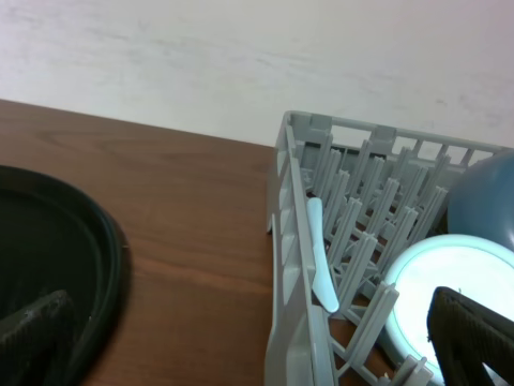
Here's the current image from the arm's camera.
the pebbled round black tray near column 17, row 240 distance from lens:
0.325 m
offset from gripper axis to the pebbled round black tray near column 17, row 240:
0.222 m to the left, then 0.106 m down
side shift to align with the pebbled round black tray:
0.222 m to the left
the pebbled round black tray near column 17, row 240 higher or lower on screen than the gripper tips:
higher
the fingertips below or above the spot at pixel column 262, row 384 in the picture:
above
